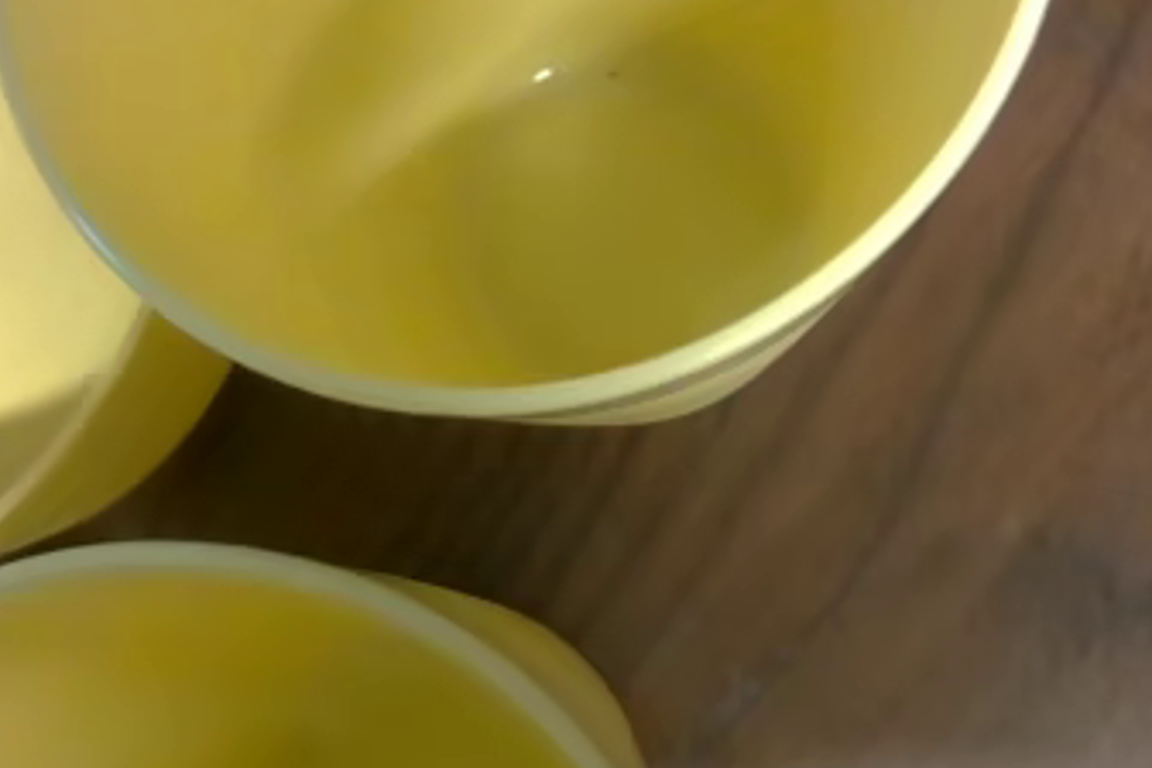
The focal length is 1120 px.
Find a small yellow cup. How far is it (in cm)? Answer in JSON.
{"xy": [498, 173], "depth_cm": 15.9}
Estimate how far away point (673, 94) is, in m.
0.16
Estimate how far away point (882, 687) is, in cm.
15.2
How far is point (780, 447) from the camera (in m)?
0.15
